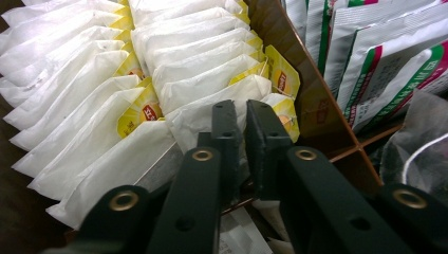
### What distance is there between the white tea bag at (198, 120) and pixel (35, 162)?
6.5 centimetres

### In this picture, how far from the camera is the white tea bag at (198, 120)?
10.6 centimetres

### Guess how far pixel (1, 116) is from the lens.
9.2 centimetres

